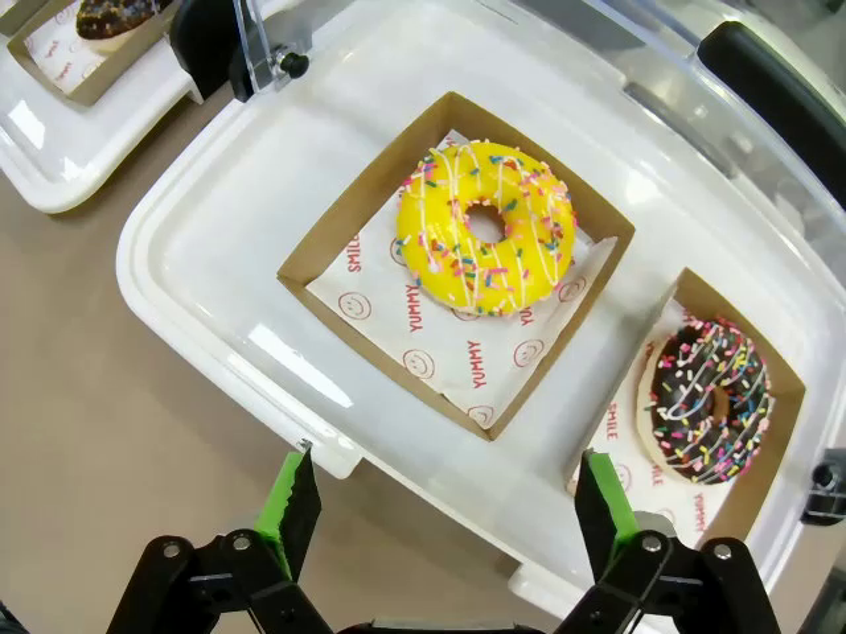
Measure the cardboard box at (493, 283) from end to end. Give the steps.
True size: about 13.2 cm
Opposite edges: (358, 178), (568, 341)
Size in pixels = sqrt((568 - 358)^2 + (341 - 178)^2) = 266 px
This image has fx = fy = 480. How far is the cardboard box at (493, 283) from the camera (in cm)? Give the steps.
Distance from the camera = focal length * true size / size in pixels = 480 * 13.2 / 266 = 23.8 cm
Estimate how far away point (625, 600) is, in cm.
7.3
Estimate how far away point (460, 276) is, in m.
0.224
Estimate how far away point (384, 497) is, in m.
0.239
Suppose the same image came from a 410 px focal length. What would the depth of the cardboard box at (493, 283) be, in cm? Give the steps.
Distance from the camera = focal length * true size / size in pixels = 410 * 13.2 / 266 = 20.3 cm
